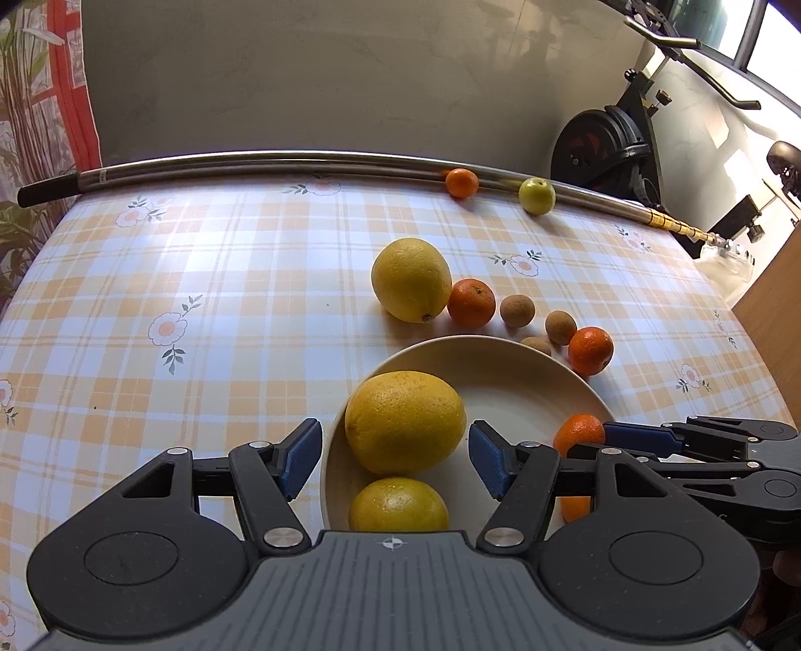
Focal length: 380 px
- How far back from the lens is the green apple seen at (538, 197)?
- 40.1 centimetres
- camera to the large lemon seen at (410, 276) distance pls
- 24.5 centimetres
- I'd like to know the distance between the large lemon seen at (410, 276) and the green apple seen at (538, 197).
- 25.7 centimetres
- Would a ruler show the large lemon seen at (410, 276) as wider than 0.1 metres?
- nope
